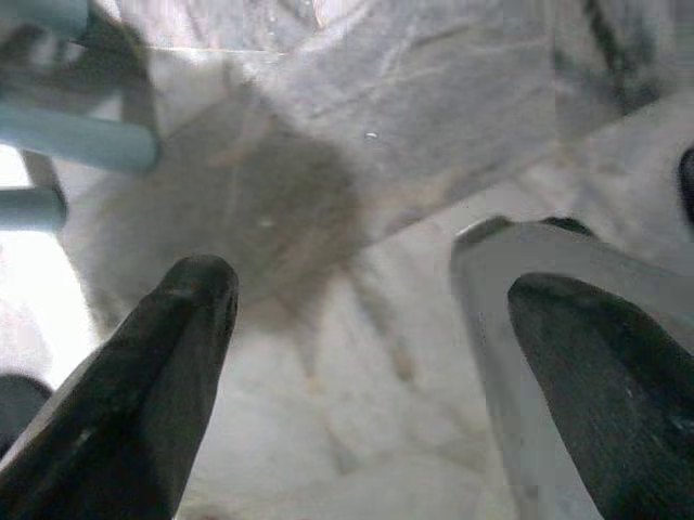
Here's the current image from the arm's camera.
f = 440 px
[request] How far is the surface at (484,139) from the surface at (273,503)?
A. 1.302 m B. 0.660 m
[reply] B. 0.660 m
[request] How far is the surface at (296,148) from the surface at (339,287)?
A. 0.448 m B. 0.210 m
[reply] B. 0.210 m
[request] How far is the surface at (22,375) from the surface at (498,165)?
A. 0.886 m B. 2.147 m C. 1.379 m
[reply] A. 0.886 m
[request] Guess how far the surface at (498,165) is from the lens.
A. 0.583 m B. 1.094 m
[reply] A. 0.583 m
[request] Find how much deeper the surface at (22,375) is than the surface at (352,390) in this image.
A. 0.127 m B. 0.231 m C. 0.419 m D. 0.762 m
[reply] A. 0.127 m
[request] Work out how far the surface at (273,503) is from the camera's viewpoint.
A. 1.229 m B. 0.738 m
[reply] B. 0.738 m
